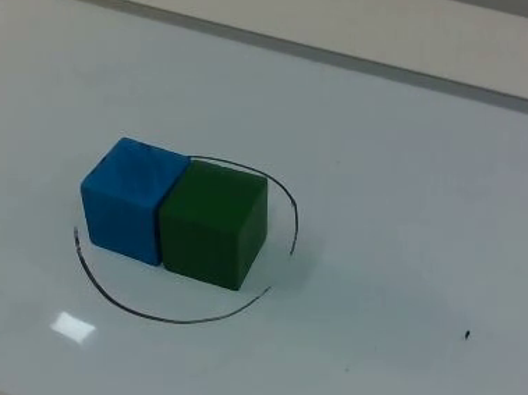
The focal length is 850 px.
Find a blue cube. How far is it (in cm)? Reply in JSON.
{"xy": [131, 198], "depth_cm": 48.0}
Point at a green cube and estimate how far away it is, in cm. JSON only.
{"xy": [216, 224], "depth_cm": 46.5}
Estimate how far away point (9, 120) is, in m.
0.623
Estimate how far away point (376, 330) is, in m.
0.474
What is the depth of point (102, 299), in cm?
50.2
